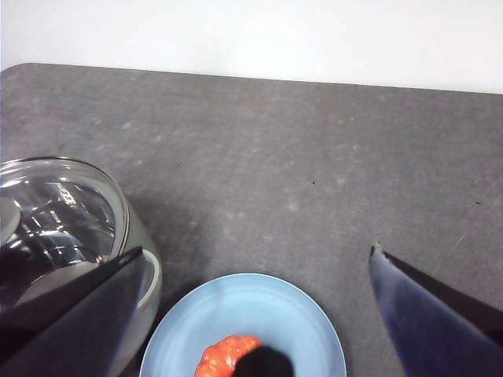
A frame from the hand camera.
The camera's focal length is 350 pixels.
Question: Check which is nearer my gripper tips — the lid @ (64, 219) or the blue plate @ (259, 305). Reply in plain English.
Answer: closer: the blue plate

Question: Report fingertip-to-orange pumpkin @ (221, 356) range. Reply in plain English.
Answer: 22.8 cm.

